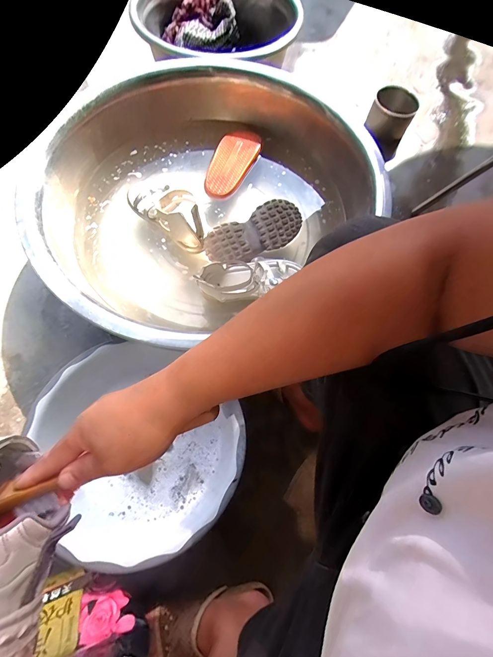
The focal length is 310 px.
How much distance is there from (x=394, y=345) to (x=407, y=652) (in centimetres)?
15.3

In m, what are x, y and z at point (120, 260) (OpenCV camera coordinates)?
(-0.301, -0.162, 0.730)

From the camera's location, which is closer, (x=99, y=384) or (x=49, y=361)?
(x=99, y=384)

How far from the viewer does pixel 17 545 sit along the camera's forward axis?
0.684 feet

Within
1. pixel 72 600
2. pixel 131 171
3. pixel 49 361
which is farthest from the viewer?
pixel 131 171

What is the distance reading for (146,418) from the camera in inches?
8.74

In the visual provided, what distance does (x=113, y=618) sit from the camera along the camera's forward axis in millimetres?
417

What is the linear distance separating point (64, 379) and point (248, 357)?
0.46 metres

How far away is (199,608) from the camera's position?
48.9 centimetres

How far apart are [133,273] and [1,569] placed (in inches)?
24.30

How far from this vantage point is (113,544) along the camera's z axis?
1.728 feet

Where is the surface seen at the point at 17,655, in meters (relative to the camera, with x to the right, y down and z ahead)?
(-0.154, 0.220, 0.206)

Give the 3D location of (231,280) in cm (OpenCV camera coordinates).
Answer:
(-3.2, -10.4, 66.1)

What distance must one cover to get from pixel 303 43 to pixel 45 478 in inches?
57.29

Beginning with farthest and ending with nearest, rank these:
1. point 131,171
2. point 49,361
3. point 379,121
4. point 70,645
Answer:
1. point 379,121
2. point 131,171
3. point 49,361
4. point 70,645

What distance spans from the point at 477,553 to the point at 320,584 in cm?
18.2

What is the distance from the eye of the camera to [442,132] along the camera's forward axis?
3.170 feet

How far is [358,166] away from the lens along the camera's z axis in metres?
0.71

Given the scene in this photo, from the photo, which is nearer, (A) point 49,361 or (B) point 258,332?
(B) point 258,332

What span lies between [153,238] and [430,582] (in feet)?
2.41

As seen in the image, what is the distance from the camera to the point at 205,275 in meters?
0.66

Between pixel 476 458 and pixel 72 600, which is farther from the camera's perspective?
pixel 72 600

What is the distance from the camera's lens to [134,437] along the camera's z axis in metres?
0.22
